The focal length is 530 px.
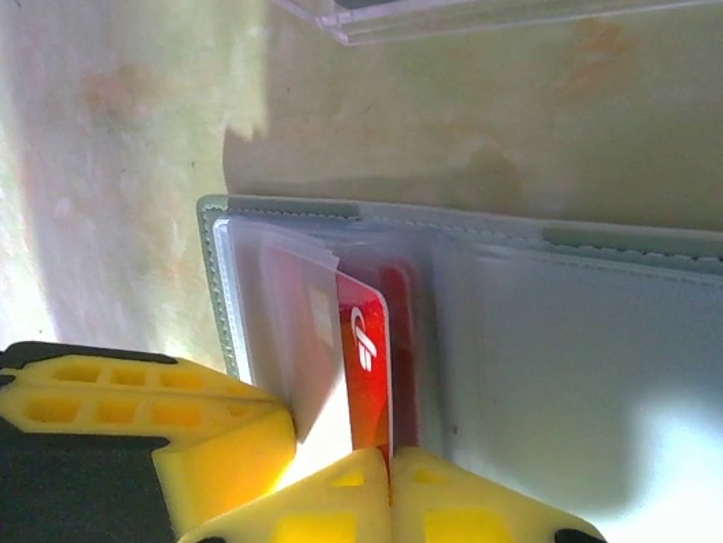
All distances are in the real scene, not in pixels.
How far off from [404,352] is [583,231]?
0.126 ft

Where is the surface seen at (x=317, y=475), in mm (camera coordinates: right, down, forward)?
(-7, 31, 81)

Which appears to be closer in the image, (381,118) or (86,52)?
(381,118)

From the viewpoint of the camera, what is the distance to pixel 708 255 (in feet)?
0.22

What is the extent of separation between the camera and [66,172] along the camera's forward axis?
0.24m

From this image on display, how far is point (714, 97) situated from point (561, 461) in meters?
0.06

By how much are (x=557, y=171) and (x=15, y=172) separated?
308 millimetres

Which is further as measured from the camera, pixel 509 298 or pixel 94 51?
pixel 94 51

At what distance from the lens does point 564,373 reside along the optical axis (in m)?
0.09

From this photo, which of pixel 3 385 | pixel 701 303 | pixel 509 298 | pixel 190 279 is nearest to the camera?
pixel 701 303

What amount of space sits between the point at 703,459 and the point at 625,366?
1.6cm

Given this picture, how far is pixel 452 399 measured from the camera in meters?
0.10

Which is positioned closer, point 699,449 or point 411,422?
point 699,449

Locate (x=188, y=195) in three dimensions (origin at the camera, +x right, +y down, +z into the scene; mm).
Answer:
(-53, -23, 164)

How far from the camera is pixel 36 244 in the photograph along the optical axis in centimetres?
30.4

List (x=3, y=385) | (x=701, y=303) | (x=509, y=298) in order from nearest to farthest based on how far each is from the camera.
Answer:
(x=701, y=303) → (x=509, y=298) → (x=3, y=385)

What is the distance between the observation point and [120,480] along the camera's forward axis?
10.1 cm

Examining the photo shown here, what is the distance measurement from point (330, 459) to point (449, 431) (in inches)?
1.31

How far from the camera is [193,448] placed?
10.6 cm

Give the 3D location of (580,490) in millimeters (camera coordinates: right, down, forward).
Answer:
(38, 38, 91)

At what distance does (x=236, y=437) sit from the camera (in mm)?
117

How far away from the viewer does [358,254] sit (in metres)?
0.10

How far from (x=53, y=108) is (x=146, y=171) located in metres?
0.08
